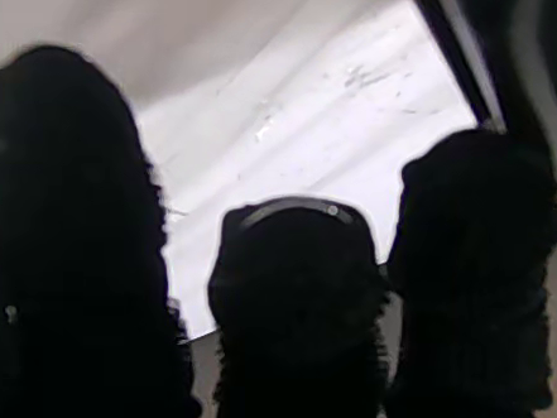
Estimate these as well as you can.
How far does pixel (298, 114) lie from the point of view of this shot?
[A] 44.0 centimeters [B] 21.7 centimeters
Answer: [B]
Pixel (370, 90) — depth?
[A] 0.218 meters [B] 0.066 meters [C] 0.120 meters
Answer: [A]
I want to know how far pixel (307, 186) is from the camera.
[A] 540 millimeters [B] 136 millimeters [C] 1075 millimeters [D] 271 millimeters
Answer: [D]
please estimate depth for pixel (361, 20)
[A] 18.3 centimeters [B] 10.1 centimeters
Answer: [A]
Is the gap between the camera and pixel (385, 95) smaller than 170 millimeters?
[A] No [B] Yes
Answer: [A]
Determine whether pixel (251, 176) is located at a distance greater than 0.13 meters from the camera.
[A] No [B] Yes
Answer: [B]
